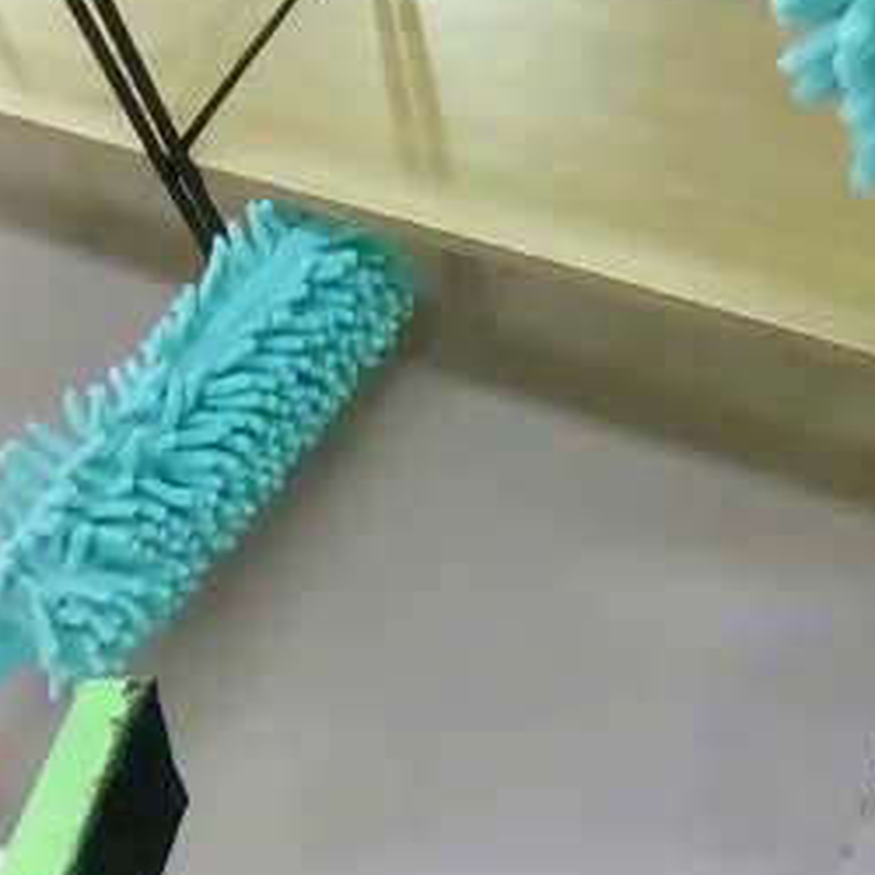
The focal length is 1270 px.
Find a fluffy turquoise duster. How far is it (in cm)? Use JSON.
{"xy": [103, 519], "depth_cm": 49.4}
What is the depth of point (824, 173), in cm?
51.8
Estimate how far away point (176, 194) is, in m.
0.573
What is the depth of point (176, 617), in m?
0.607
